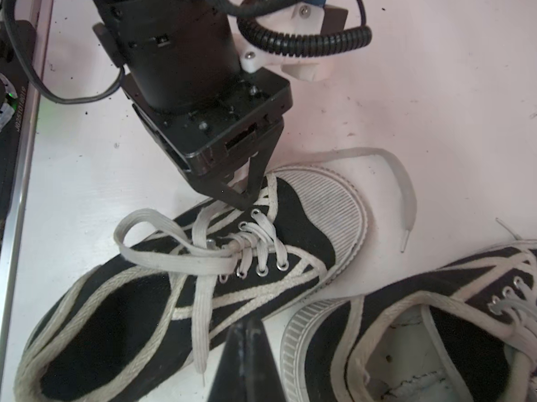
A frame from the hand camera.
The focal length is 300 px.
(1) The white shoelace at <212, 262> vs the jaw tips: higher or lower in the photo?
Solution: higher
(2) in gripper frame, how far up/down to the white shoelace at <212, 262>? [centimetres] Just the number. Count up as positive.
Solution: -3.4
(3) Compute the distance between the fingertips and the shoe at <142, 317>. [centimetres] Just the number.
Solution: 11.4
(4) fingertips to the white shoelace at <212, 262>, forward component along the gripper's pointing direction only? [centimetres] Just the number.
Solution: 6.6
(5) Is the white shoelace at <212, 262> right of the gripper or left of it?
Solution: left
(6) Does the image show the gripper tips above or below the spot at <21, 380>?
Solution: above
